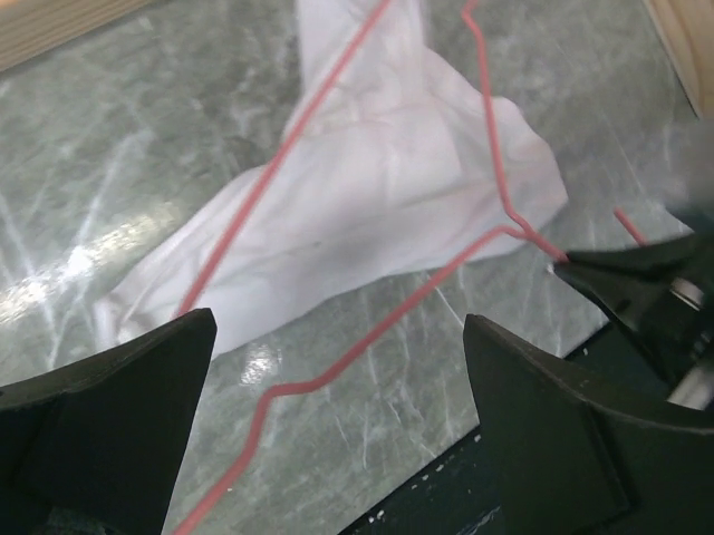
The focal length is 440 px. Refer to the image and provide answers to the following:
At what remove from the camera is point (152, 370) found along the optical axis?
10.4cm

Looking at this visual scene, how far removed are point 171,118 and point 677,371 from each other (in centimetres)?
28.8

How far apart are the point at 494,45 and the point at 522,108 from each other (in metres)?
0.053

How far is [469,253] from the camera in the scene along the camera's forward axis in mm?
336

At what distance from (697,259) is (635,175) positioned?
292mm

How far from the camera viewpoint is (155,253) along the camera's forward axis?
0.273 meters

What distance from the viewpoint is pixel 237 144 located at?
11.27 inches

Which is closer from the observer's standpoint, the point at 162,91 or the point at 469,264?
the point at 162,91

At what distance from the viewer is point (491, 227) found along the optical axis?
0.337 meters

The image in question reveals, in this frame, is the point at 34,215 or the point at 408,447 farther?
the point at 408,447

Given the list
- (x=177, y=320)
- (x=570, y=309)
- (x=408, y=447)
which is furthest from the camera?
(x=570, y=309)

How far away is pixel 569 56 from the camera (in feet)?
1.147

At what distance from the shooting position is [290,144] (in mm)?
274

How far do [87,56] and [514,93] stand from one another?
0.972ft

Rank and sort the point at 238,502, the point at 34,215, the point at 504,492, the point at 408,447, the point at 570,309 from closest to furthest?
the point at 504,492 < the point at 34,215 < the point at 238,502 < the point at 408,447 < the point at 570,309

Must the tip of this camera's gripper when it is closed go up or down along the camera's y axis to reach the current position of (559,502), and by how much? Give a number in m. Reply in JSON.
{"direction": "down", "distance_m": 0.025}

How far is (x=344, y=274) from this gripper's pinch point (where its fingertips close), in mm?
153

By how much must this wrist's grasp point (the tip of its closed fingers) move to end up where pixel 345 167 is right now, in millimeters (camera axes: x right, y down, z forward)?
(-1, -83, 127)

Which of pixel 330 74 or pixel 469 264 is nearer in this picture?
pixel 330 74

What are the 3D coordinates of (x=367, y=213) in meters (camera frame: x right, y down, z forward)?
(0.008, -0.037, 0.286)

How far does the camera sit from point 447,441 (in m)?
0.345

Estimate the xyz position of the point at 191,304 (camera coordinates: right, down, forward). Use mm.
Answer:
(-104, 22, 275)

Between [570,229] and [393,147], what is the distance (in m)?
0.177

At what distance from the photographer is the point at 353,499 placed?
0.327 metres

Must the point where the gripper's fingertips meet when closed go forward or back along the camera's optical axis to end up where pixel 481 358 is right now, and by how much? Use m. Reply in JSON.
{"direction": "back", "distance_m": 0.023}

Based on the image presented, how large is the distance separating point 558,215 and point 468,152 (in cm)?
9.9

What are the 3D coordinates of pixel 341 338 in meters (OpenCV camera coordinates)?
(-0.010, 0.049, 0.315)
